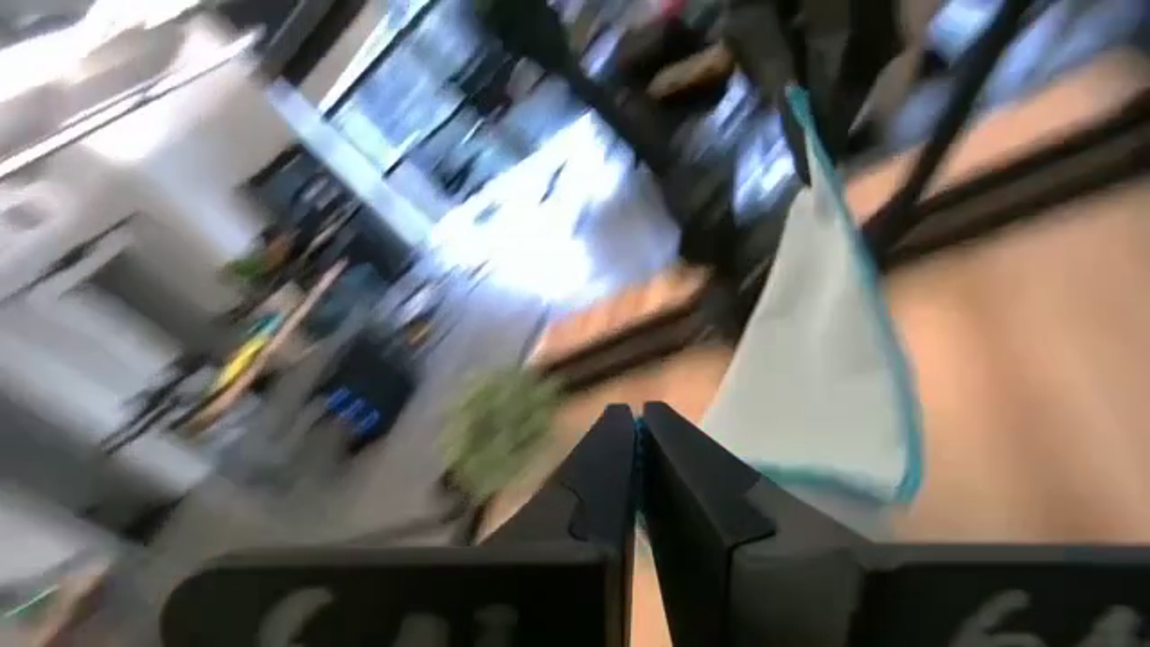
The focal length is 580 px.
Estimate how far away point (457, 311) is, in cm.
410.3
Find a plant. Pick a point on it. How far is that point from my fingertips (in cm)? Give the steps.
Where the fingertips would meet: pixel (634, 431), depth ≈ 11.0 cm
Plant: pixel (496, 434), depth ≈ 61.3 cm
Forward = object depth - fingertip depth = 61.3 - 11.0 = 50.3 cm
Right of the fingertips ≈ -9.8 cm
Down from the fingertips ≈ 9.1 cm
Straight-line distance = √(forward² + right² + down²) = √(50.3² + (-9.8)² + 9.1²) = 52.0 cm
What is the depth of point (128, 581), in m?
2.451
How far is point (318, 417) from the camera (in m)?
3.508
